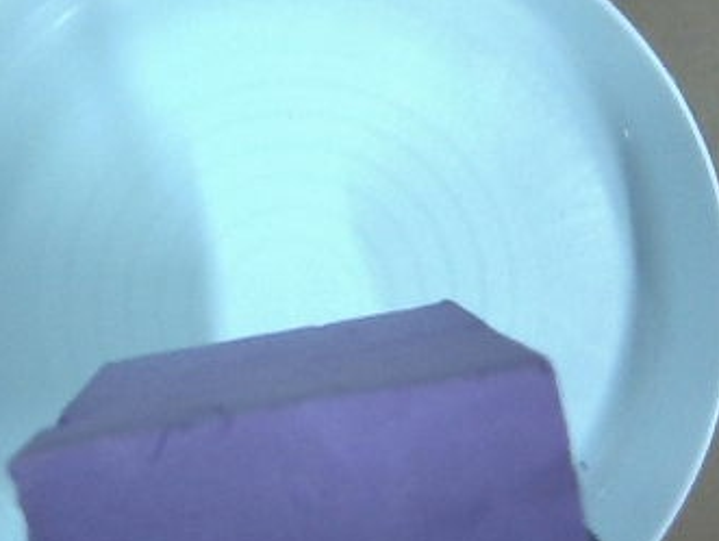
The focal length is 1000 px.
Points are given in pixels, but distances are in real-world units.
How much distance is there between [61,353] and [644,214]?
15.1 centimetres

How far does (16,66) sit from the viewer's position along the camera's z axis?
0.230 metres

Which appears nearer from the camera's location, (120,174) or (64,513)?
(64,513)

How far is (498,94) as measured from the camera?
253mm

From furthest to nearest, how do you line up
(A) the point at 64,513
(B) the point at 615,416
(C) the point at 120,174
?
1. (B) the point at 615,416
2. (C) the point at 120,174
3. (A) the point at 64,513

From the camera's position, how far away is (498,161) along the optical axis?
257 millimetres

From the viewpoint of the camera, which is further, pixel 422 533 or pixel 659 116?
pixel 659 116

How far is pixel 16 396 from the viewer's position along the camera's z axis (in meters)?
0.250

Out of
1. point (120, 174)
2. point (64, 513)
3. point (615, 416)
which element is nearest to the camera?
point (64, 513)

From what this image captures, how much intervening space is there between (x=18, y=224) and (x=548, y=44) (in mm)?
138

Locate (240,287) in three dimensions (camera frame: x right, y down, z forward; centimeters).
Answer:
(-3.0, 0.4, 25.0)

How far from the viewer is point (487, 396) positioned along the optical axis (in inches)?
4.87

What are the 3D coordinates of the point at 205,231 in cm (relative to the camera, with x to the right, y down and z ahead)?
(-3.8, -1.0, 24.9)

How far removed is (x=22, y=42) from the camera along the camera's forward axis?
0.750 ft

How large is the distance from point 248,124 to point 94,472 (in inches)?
5.54

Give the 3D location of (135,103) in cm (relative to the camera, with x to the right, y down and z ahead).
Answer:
(-5.5, -4.1, 24.1)

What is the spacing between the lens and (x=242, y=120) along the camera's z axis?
24.6cm

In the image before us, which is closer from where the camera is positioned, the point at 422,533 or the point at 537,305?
the point at 422,533

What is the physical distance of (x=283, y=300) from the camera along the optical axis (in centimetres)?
25.2

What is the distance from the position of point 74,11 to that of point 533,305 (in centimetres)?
13.5

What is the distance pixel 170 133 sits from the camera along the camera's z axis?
24.4 cm

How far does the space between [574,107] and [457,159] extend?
32 mm
